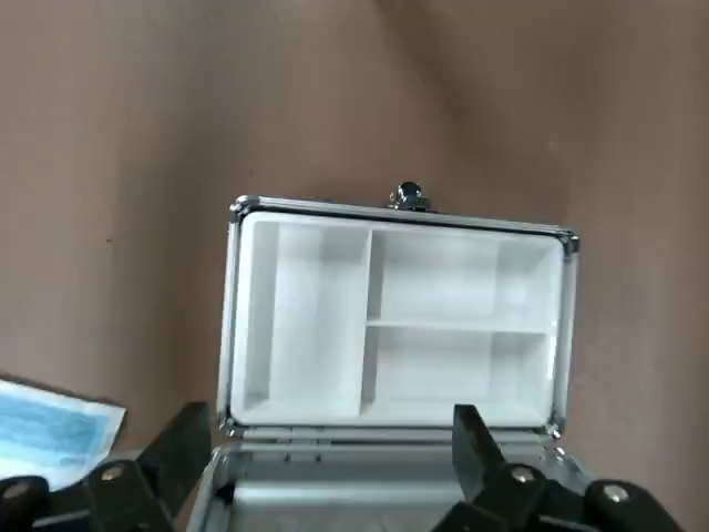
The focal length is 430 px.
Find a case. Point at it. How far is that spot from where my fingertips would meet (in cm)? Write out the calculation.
Where the fingertips would meet: at (333, 411), depth ≈ 15.6 cm
Case: at (372, 318), depth ≈ 32.7 cm
Ahead = object depth - fingertip depth = 32.7 - 15.6 = 17.1 cm
Right of the fingertips ≈ 2.1 cm
Down from the fingertips ≈ -1.5 cm
Distance = √(ahead² + right² + down²) = √(17.1² + 2.1² + (-1.5)²) = 17.3 cm
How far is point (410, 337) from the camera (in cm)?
33.5
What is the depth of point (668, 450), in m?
0.468
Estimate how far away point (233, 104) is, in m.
0.391
